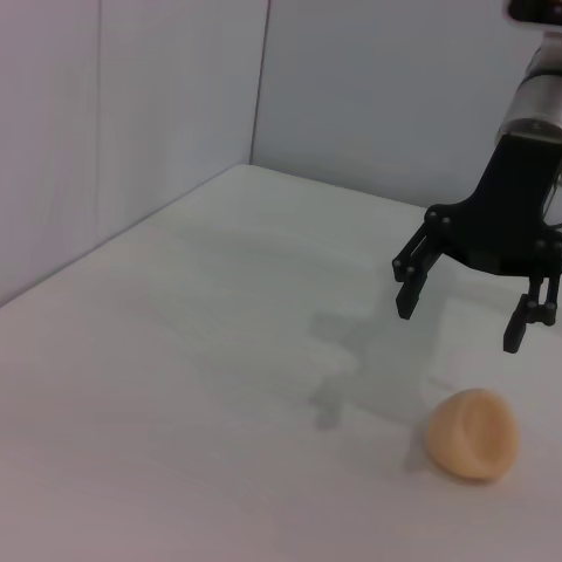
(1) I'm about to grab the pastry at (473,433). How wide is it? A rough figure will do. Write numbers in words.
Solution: Six centimetres
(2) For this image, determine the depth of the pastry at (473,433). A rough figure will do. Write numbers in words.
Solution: Forty-five centimetres
